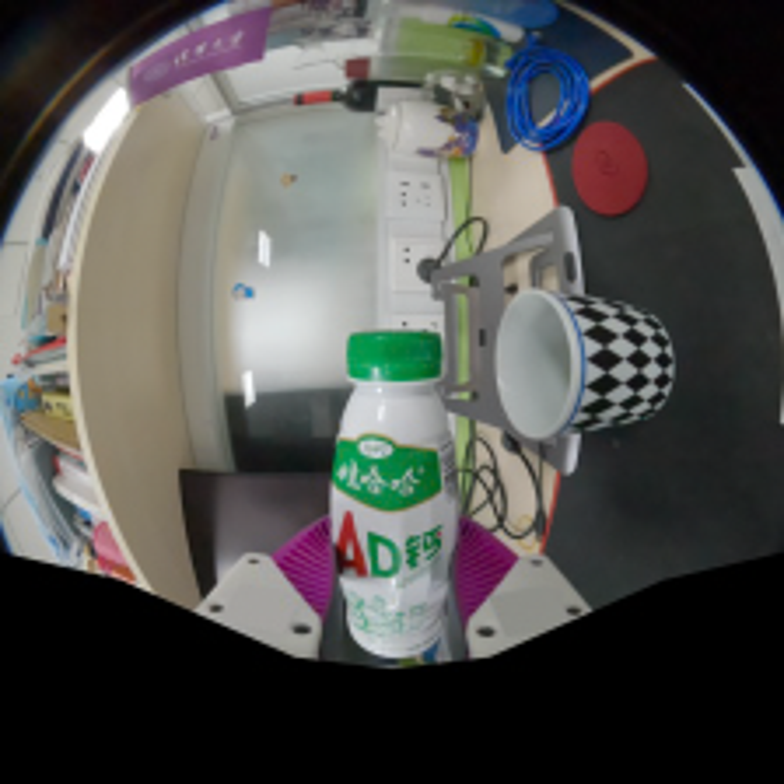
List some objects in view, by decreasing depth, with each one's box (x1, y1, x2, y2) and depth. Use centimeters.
1. black power cable: [462, 434, 508, 532], 42.5 cm
2. white power strip: [378, 88, 452, 336], 40.3 cm
3. black power cable: [416, 217, 490, 284], 39.9 cm
4. black power cable: [500, 434, 546, 539], 28.0 cm
5. gray laptop stand: [430, 206, 584, 476], 22.0 cm
6. black white checkered mug: [497, 290, 676, 441], 16.2 cm

